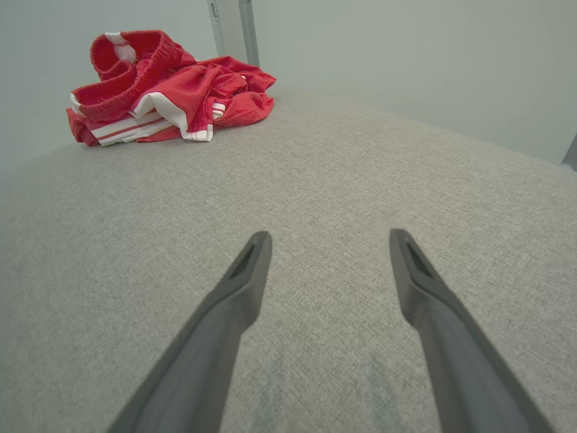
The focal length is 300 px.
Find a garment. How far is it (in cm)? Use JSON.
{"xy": [163, 95], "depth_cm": 30.9}
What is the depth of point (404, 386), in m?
0.14
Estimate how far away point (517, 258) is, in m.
0.19
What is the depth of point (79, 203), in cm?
27.5
